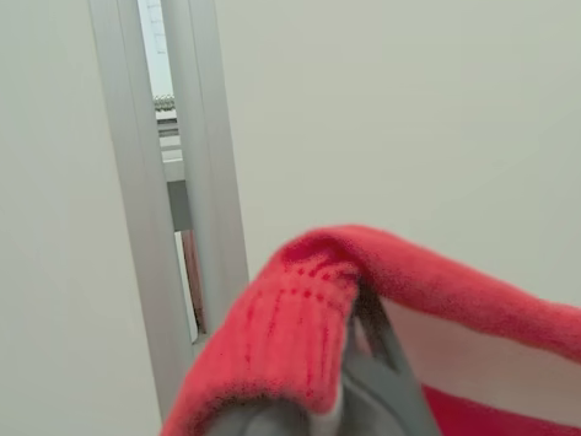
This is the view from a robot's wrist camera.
Operator: How far off is the point at 73,381 from the point at 436,147, in centimeters? Digits only.
Robot: 34.0
Operator: From the camera's point of view, which is nearer: the point at 436,147 or the point at 54,262?
Robot: point at 54,262
Operator: Please tell me the depth of the point at 435,157 as seen from the camera. Measure in centimeters. Digits only.
Robot: 51.3
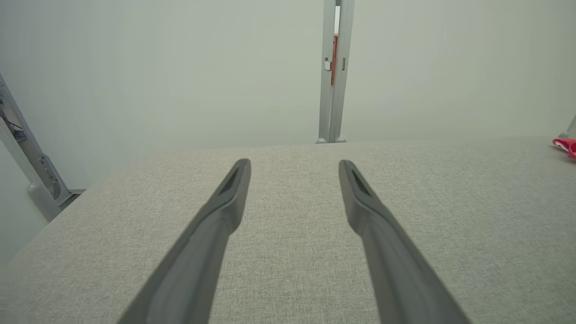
Operator: How far off is the point at 205,233 from the point at 326,256, in centimeters? Digits only.
Robot: 18.4
Operator: From the camera's point of view, which is nearer: the point at 507,109 or the point at 379,145?
Robot: point at 379,145
Operator: Please tell me the depth of the point at 352,253 as seen from the camera. Measure in centimeters. Digits only.
Robot: 22.1
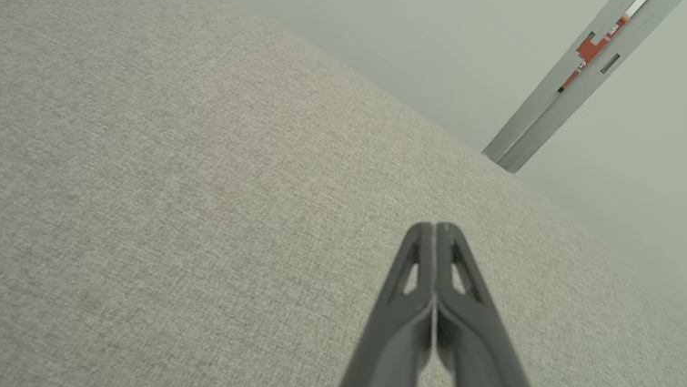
Operator: How far off is the point at 457,162 from the point at 255,273, in centimeters? Digits only.
Robot: 23.8
Operator: From the camera's point of view, which is nearer: the point at 631,16 or the point at 457,162?
Robot: point at 457,162
Operator: Please tell me the depth of the point at 139,151 as seen from the camera. Measure in centimeters. Digits only.
Robot: 24.9
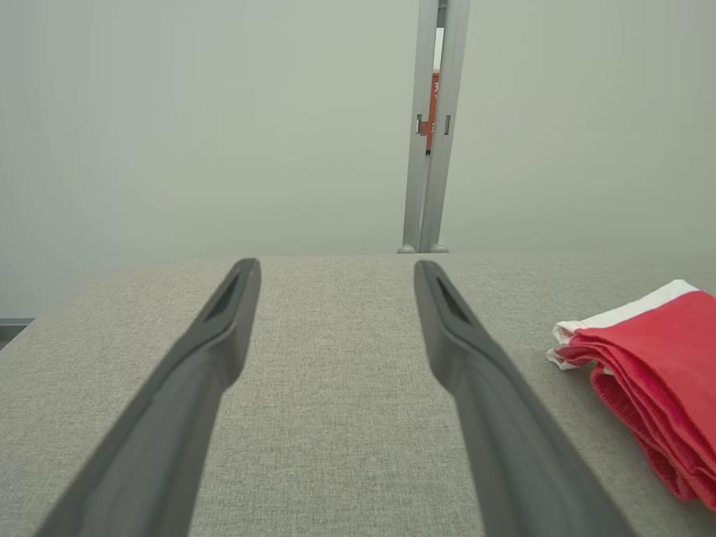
Operator: How far off is the point at 398,245 from the point at 372,102, in centimeters? Digits only.
Robot: 28.9
Operator: From the camera's point of view, which is nearer: the point at 372,102 or the point at 398,245?
Robot: point at 372,102
Operator: Please tell me the depth of the point at 360,390 as seen from the camera. Measure in centimeters. Digits only.
Robot: 28.1
